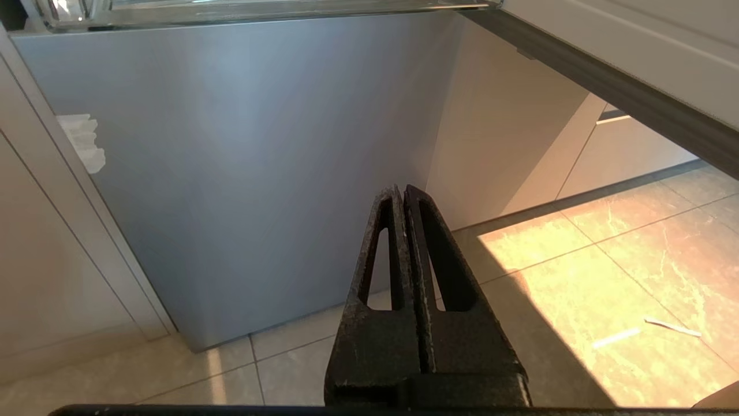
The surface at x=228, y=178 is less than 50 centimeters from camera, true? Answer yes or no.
no
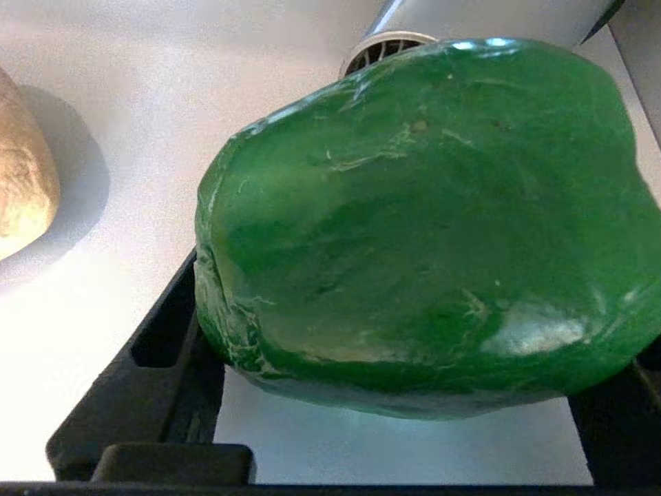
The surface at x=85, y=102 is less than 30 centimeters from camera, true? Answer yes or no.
yes
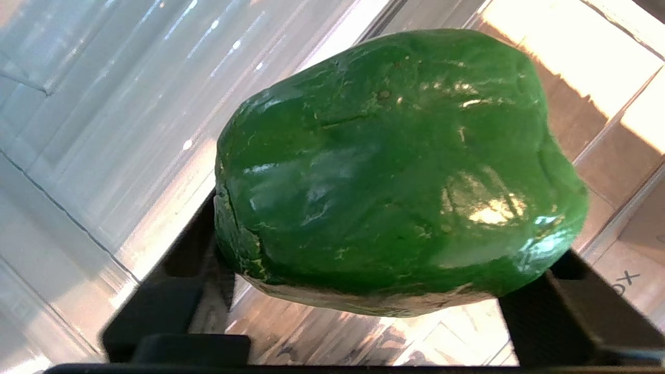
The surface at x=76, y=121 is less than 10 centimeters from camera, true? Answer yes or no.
no
